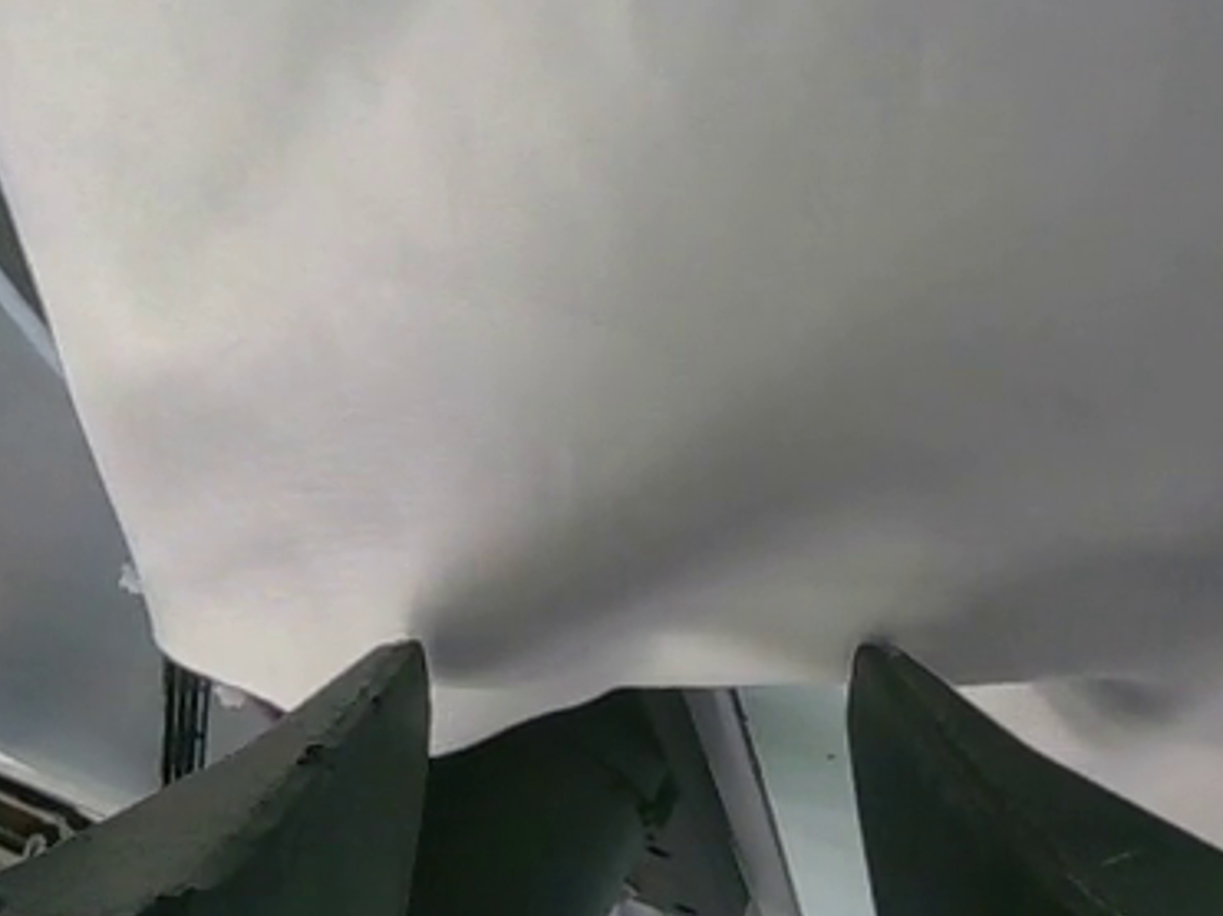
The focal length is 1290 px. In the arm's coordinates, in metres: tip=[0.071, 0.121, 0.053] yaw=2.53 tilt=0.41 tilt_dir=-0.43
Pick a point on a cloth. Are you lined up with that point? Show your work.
Cloth: pixel (667, 196)
Going straight down, the gripper lands at: (677, 572)
Gap right in the picture ≈ -0.005 m
Gap up in the picture ≈ 0.050 m
Picture right, in the arm's axes = (cos(yaw), sin(yaw)) = (cos(2.53), sin(2.53)) = (-0.819, 0.574)
Picture up, in the arm's axes = (-sin(yaw), cos(yaw)) = (-0.574, -0.819)
Move = gap right × picture right + gap up × picture up = -0.005 × (-0.819, 0.574) + 0.050 × (-0.574, -0.819) = (-0.025, -0.044) m
New position = tip + move = (0.071, 0.121) + (-0.025, -0.044) = (0.046, 0.077) m
Length of the move = √((-0.025)² + (-0.044)²) = 0.051 m
Lined up (within 0.02 m)? 0.051 ≥ 0.02, so no
